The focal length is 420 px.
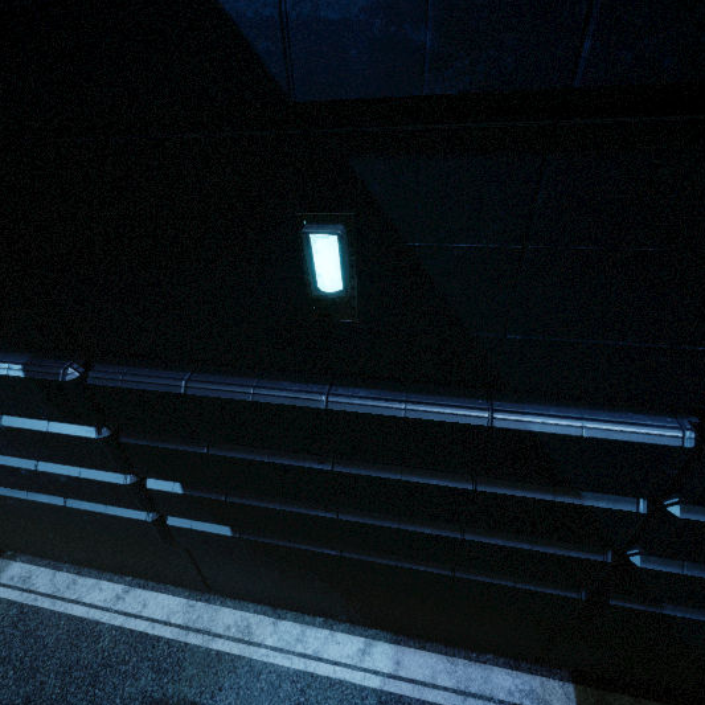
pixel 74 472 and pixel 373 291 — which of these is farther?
pixel 74 472

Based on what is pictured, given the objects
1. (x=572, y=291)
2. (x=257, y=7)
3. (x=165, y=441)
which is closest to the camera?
(x=257, y=7)

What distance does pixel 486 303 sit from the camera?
11.0ft

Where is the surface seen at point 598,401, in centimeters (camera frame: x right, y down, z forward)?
(217, 44, 389)

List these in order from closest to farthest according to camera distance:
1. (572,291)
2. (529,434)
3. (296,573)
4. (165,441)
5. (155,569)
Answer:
(572,291) → (529,434) → (165,441) → (296,573) → (155,569)

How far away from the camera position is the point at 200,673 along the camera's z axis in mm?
7073

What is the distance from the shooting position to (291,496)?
5059 millimetres

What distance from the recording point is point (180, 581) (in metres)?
7.99

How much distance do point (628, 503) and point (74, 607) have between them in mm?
9763

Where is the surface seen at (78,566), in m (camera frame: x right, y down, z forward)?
(-5.93, 4.64, 8.63)

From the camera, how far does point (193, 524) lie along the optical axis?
19.9 ft

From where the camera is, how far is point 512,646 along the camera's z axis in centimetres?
692

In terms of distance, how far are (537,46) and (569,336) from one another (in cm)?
197

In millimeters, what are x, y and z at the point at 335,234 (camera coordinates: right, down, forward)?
(-132, -841, 3084)

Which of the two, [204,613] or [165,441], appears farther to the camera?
[204,613]

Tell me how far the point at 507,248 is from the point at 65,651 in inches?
392

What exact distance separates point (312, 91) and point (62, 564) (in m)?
10.6

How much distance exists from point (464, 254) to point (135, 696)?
8815 mm

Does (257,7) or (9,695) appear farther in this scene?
(9,695)

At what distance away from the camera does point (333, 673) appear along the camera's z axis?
7.08 m

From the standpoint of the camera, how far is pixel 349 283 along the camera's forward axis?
11.2 feet

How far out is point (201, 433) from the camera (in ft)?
15.1

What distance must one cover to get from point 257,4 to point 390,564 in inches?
229
